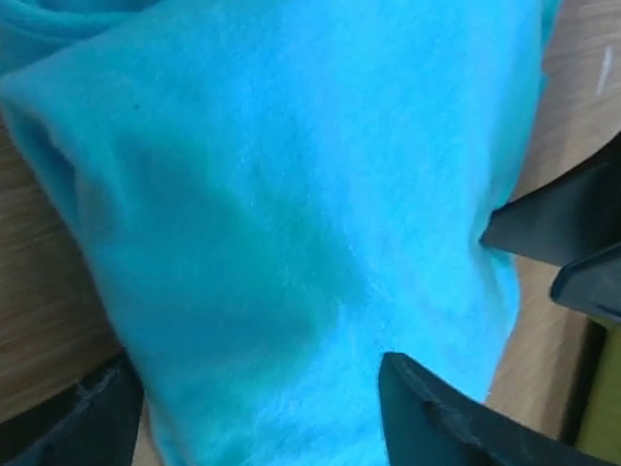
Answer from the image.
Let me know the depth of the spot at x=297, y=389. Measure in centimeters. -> About 14.3 centimetres.
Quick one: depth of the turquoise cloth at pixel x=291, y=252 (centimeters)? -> About 13.2 centimetres.
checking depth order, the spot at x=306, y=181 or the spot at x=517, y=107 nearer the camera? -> The spot at x=306, y=181.
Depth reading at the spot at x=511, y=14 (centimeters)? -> About 20.1 centimetres.
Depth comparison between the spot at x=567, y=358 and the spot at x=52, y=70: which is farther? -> The spot at x=567, y=358.
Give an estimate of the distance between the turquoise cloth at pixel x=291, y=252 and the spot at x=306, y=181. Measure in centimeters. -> About 1.6 centimetres.
